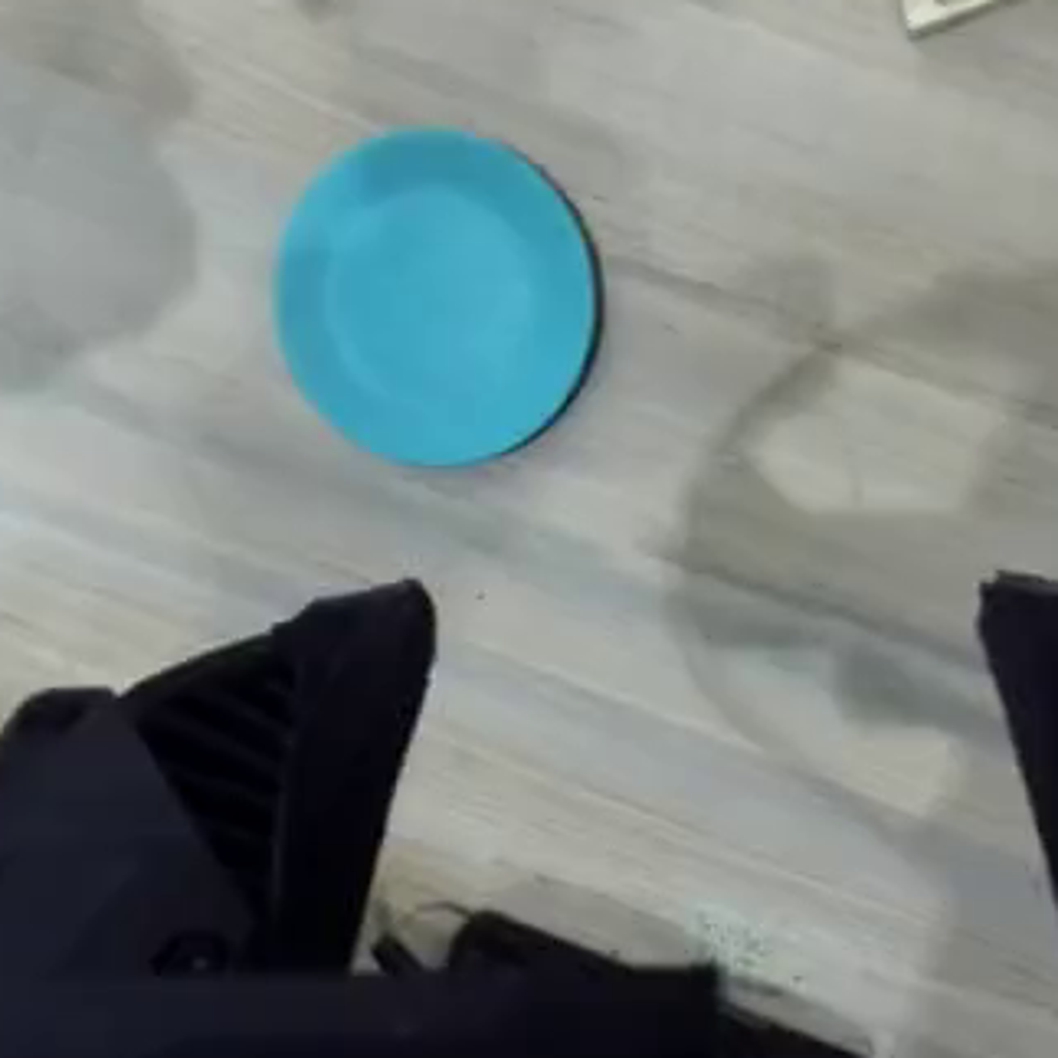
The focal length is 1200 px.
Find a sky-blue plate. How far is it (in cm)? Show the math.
Pixel: (434, 253)
Opposite edges: (437, 129), (437, 463)
Span in pixels = 463 − 129 = 334 px
True span ≈ 11.4 cm
Depth = focal length × true span / span in pixels = 1200 × 11.4 / 334 = 41.0 cm
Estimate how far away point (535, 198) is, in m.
0.41
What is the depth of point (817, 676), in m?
0.43
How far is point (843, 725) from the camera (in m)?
0.43
